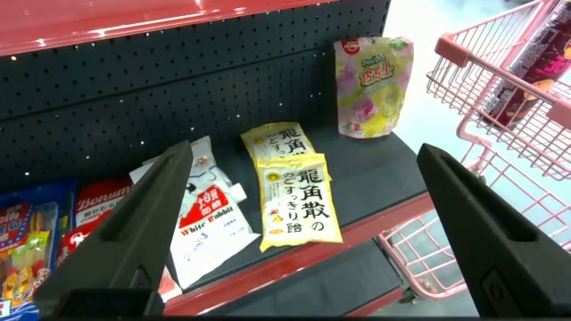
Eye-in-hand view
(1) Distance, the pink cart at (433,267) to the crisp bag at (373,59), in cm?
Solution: 71.1 centimeters
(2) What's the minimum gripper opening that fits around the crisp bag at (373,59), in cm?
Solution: 15.6 centimeters
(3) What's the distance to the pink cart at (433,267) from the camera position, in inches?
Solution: 36.9 inches
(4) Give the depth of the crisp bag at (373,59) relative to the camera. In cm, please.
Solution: 58.1 centimeters
